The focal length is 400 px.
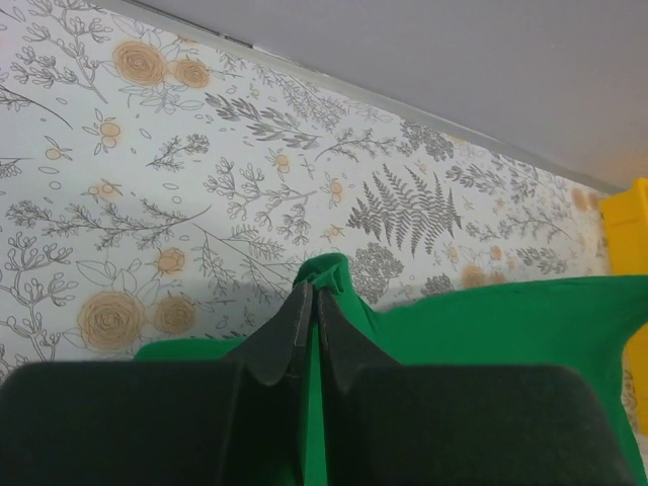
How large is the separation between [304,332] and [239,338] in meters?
0.211

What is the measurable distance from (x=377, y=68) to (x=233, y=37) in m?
0.148

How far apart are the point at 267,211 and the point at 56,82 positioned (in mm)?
179

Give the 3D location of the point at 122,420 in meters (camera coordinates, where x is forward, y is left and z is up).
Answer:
(0.030, 0.015, -0.013)

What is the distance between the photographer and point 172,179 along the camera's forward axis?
1.000 feet

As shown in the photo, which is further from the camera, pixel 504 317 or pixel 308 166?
pixel 504 317

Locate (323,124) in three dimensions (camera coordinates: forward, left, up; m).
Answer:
(0.390, -0.007, 0.120)

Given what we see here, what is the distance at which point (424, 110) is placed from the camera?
1.549 ft

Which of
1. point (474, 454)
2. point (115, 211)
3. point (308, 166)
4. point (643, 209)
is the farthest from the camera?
point (643, 209)

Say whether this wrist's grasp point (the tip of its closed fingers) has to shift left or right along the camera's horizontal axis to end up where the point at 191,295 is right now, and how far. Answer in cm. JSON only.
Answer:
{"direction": "left", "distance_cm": 9.0}

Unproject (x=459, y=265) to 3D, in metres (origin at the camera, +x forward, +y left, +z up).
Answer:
(0.434, -0.157, -0.021)

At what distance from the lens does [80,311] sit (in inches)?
10.02

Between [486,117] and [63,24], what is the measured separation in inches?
17.72

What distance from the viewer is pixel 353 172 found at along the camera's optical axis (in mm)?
393

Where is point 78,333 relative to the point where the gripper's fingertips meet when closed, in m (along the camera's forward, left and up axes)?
(0.102, 0.150, -0.038)

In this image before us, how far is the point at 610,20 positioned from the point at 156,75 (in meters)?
0.401

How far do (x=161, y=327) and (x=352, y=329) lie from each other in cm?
21.5

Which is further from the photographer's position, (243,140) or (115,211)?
(243,140)

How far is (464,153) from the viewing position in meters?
0.486

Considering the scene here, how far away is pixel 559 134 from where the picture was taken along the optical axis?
532mm

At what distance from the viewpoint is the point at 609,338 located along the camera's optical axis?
45.4 centimetres

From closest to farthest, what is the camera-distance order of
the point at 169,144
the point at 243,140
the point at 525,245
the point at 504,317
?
the point at 169,144
the point at 243,140
the point at 504,317
the point at 525,245

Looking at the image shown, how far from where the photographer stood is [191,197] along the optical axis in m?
0.308

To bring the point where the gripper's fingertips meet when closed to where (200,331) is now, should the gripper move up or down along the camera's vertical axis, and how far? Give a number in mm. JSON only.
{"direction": "down", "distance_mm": 44}

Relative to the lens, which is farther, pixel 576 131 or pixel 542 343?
pixel 576 131

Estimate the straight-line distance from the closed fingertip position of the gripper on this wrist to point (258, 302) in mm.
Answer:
173

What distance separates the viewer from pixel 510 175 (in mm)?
522
